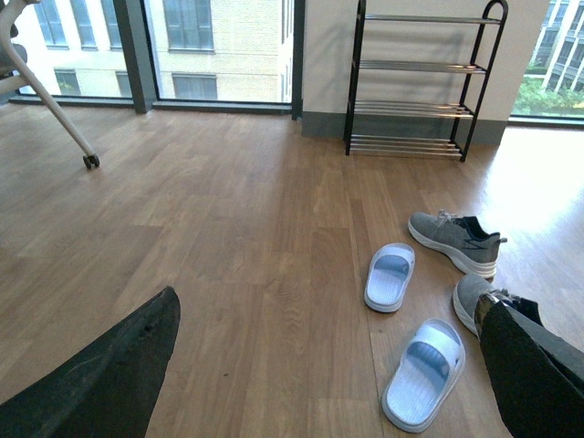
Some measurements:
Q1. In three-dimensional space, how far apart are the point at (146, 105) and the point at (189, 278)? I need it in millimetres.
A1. 1536 mm.

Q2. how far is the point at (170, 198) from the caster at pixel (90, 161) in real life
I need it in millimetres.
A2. 466 mm.

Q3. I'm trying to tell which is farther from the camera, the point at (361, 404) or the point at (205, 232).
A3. The point at (205, 232).

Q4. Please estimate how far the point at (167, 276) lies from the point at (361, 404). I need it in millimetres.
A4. 504 mm.

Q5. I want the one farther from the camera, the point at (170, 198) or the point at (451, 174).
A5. The point at (451, 174).

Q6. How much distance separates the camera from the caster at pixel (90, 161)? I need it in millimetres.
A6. 1380 mm.

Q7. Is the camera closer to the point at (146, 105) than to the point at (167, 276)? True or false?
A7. False.

